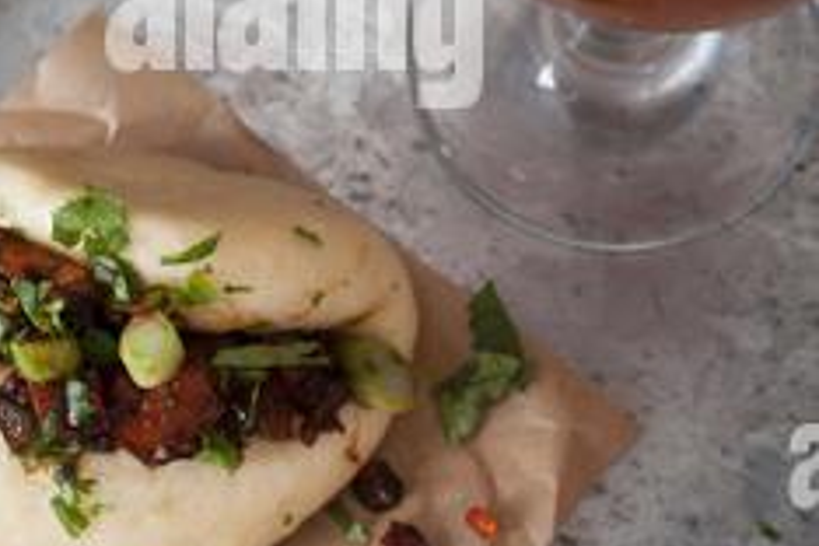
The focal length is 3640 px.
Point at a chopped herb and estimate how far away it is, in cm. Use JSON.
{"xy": [481, 369], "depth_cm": 63.4}
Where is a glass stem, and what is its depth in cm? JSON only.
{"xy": [621, 68], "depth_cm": 68.6}
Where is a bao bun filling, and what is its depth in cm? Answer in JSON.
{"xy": [110, 348], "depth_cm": 59.6}
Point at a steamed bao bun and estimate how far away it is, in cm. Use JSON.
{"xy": [127, 488], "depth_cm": 59.8}
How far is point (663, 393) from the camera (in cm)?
64.4
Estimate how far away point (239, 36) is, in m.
0.681
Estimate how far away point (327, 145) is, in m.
0.671
